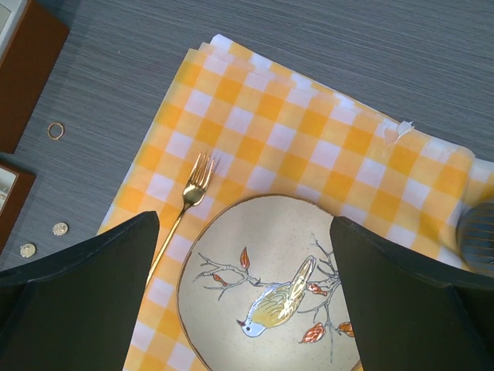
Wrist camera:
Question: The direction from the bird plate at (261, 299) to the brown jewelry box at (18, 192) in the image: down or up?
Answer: up

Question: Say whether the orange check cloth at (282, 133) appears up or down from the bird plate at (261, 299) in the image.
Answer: up

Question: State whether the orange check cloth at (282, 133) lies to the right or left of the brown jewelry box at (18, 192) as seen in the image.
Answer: right

